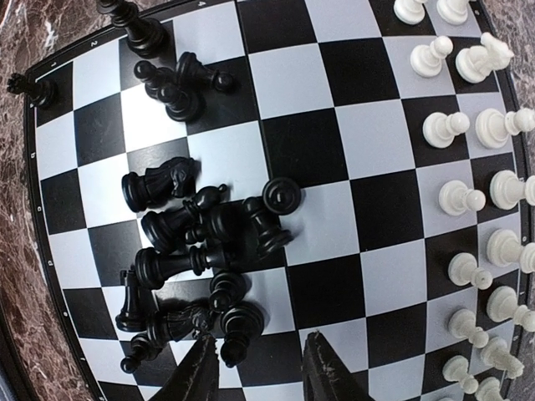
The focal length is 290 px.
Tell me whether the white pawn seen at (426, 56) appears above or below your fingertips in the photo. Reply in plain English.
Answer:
In the photo, the white pawn seen at (426, 56) is above the fingertips.
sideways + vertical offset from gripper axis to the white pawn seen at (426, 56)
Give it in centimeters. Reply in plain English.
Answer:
To line the gripper up with the white pawn seen at (426, 56), it should move 7.3 cm right and 10.1 cm up.
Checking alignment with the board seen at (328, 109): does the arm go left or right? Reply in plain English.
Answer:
Measured against the claw, the board lies right.
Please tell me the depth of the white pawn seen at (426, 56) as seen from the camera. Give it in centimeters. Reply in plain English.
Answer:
Looking through the camera, the white pawn seen at (426, 56) is about 10.1 cm away.
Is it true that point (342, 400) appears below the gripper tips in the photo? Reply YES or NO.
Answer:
YES.
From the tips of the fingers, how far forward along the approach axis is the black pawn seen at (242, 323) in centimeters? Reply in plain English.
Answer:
The axial distance from the jaws to the black pawn seen at (242, 323) is 1.7 cm.
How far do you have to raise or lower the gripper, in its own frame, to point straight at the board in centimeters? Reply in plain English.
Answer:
Aligning the fingers with the board, as seen in the wrist camera, takes a vertical move of 7.3 cm up.
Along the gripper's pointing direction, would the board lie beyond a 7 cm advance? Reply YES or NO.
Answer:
NO
